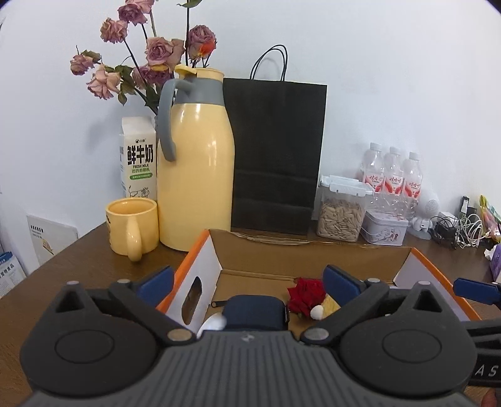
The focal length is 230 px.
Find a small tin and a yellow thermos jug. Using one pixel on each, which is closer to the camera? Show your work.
Small tin: at (385, 230), depth ≈ 46.5 cm
Yellow thermos jug: at (193, 163), depth ≈ 34.8 cm
Compare the depths: 34.8 < 46.5
Closer to the camera: yellow thermos jug
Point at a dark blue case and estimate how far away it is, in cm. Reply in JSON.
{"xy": [255, 312], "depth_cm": 22.4}
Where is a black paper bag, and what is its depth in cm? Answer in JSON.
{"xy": [275, 157], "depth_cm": 47.4}
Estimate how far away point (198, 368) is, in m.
0.045
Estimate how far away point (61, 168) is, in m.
0.662
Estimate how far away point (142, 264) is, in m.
0.339
